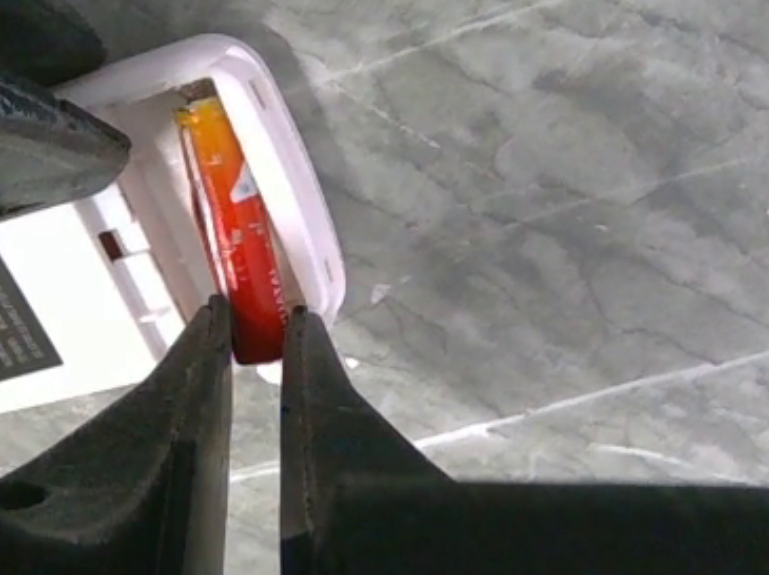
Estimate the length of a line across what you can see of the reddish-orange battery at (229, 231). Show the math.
Real span ≈ 1.1 cm
Opposite edges: (202, 239), (267, 221)
Span in pixels = √((267 - 202)² + (239 - 221)²) = 67 px
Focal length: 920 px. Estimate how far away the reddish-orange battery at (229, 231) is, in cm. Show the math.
Distance = focal length × real span / span in pixels = 920 × 1.1 / 67 = 15.1 cm
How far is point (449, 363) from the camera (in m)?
0.173
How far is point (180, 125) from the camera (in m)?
0.144
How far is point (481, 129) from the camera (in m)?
0.148
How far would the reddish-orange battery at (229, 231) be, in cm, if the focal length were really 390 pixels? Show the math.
Distance = focal length × real span / span in pixels = 390 × 1.1 / 67 = 6.4 cm
